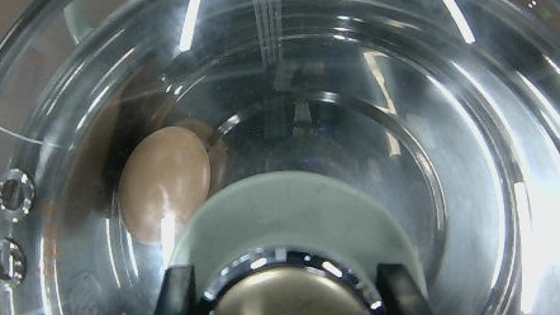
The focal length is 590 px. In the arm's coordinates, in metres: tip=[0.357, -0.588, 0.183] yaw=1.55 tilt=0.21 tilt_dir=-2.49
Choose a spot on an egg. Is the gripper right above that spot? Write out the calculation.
Egg: pixel (166, 173)
Spot straight below the gripper: (284, 297)
Offset right in the image ≈ -0.062 m
Offset up in the image ≈ 0.024 m
Image right, in the arm's axes = (cos(yaw), sin(yaw)) = (cos(1.55), sin(1.55)) = (0.021, 1.000)
Image up, in the arm's axes = (-sin(yaw), cos(yaw)) = (-1.000, 0.021)
Move = offset right × image right + offset up × image up = -0.062 × (0.021, 1.000) + 0.024 × (-1.000, 0.021) = (-0.025, -0.061) m
Target = tip + move = (0.357, -0.588) + (-0.025, -0.061) = (0.332, -0.649) m
Distance to move = √((-0.025)² + (-0.061)²) = 0.066 m
Lined up (within 0.02 m)? 0.066 ≥ 0.02, so no
